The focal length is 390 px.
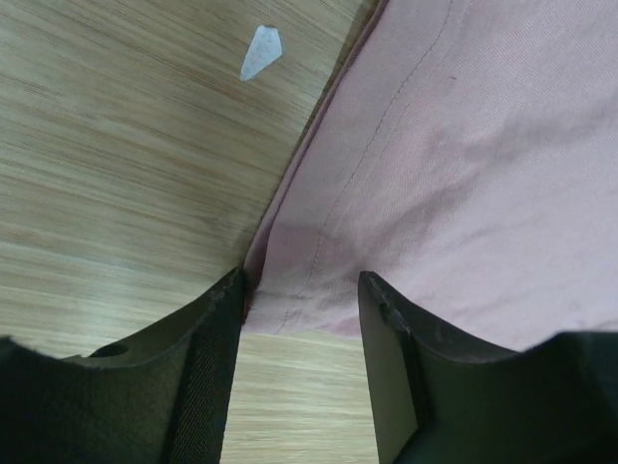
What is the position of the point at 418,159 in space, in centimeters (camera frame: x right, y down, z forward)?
(4.1, -2.7, 14.5)

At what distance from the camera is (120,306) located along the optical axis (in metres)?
0.144

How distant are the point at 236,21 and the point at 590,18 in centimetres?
12.3

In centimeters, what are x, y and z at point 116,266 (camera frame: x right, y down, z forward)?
(-6.6, 1.2, 13.4)

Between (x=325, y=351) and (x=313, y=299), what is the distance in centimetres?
4.0

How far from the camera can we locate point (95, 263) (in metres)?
0.132

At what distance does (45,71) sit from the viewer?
0.099 metres

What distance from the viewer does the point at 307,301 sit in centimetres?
16.6

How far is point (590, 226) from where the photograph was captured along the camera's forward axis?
7.79 inches

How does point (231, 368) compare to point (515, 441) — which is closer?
point (515, 441)

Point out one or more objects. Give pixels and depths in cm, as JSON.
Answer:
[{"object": "white scrap", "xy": [259, 52], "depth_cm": 11.1}]

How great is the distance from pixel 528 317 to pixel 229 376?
0.187m

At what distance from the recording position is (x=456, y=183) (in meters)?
0.155

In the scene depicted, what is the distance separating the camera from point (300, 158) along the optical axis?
5.22 inches

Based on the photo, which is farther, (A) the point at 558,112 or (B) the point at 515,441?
(A) the point at 558,112

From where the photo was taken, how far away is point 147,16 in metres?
0.099

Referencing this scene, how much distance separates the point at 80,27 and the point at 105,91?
0.016 meters

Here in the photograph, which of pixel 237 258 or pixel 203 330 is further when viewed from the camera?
pixel 237 258
